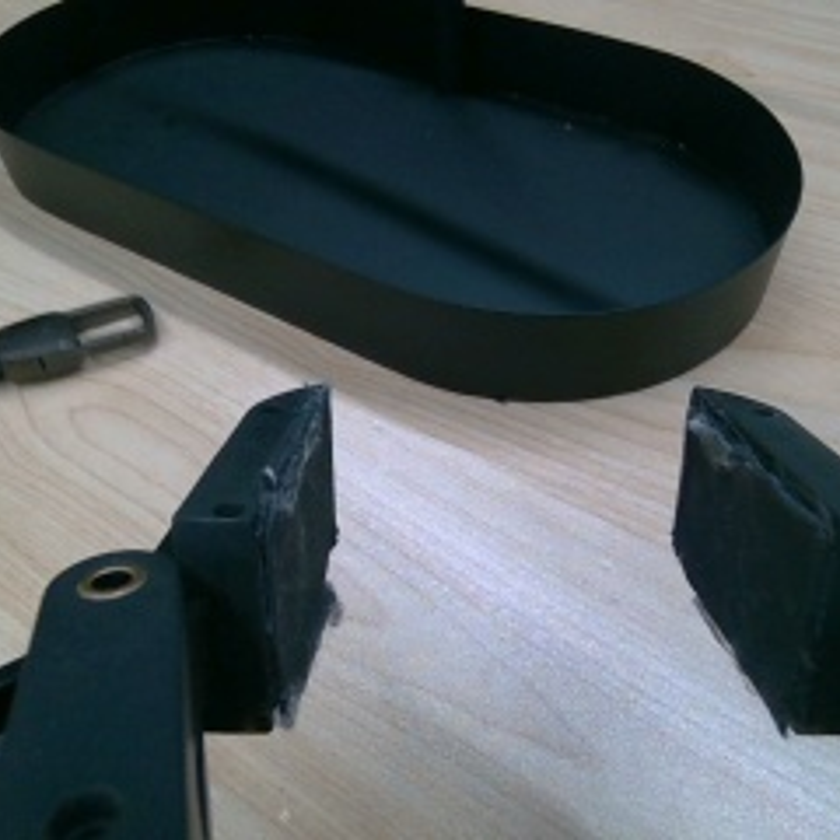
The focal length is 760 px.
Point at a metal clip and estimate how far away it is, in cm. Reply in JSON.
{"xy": [43, 348], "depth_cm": 20.1}
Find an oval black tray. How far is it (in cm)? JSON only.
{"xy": [470, 183], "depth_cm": 26.5}
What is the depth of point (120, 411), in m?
0.199
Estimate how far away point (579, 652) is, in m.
0.153
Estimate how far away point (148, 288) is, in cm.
23.3
